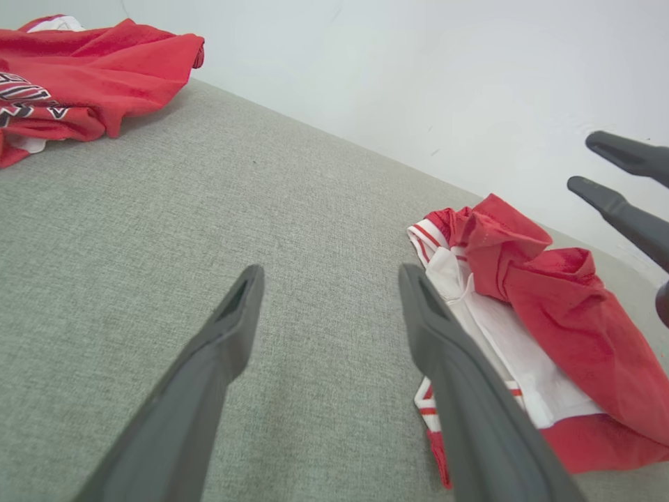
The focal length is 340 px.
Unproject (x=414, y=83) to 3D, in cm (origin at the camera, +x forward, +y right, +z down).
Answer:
(57.2, 13.3, -28.1)

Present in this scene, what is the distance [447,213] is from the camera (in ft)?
0.897

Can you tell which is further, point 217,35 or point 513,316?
point 217,35

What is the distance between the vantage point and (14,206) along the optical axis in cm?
15.8

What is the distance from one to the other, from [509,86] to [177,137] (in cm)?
56.3

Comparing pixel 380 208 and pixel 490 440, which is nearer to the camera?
pixel 490 440

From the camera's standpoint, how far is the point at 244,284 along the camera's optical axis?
94mm

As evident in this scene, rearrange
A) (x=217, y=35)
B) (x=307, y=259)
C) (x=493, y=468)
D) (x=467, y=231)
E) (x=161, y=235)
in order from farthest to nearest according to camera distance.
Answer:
(x=217, y=35)
(x=467, y=231)
(x=307, y=259)
(x=161, y=235)
(x=493, y=468)

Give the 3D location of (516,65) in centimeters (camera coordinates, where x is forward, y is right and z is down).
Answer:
(56.3, 30.2, -30.8)

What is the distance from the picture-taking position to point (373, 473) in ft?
0.473

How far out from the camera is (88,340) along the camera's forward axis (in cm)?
13.3

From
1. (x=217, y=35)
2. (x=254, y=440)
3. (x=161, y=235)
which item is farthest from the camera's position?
(x=217, y=35)

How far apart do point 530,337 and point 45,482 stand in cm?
26.1

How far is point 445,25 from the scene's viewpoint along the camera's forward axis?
1.733 ft

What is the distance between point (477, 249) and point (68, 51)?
0.353 meters

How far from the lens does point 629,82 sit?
1.897ft

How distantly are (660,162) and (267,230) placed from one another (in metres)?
0.208

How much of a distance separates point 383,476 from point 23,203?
220mm

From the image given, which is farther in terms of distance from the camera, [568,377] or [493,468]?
[568,377]

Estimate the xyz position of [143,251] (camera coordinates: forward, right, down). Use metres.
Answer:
(0.171, -0.099, 0.000)

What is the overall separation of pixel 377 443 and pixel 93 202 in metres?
0.194

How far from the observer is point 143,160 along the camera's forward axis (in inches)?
8.58

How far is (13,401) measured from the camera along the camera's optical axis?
0.110 m
